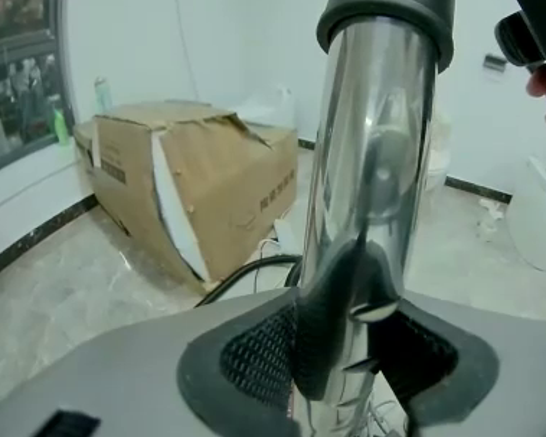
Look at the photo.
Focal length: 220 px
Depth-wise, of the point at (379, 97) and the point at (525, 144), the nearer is the point at (379, 97).
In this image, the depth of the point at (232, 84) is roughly 1790 mm.
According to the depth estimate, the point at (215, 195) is 717 mm from the camera.
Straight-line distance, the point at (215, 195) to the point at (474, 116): 1744 mm.
